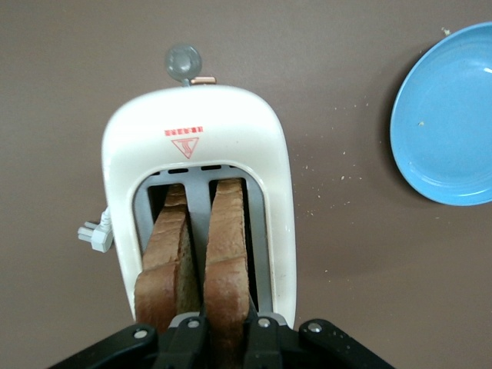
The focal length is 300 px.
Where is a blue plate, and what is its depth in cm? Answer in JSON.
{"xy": [441, 117], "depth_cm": 34.4}
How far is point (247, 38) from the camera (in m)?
0.322
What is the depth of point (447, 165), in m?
0.358
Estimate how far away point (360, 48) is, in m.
0.328
